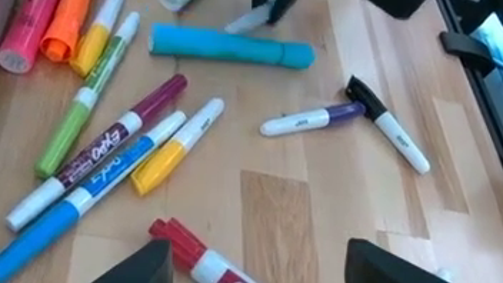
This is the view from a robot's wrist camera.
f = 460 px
Input: Keeping the pink-capped marker at [142, 113] visible while masking the orange marker at [60, 40], from which side of the image should a card slide in: right or left?
Output: left
Input: Which way would a fan aimed from the orange marker at [60, 40] at the pink-capped marker at [142, 113] push the air, left or right as seen by the camera?
Output: right
Input: To bring the green marker at [92, 90] to the middle of the view, should the viewport pan left or right?
Output: left
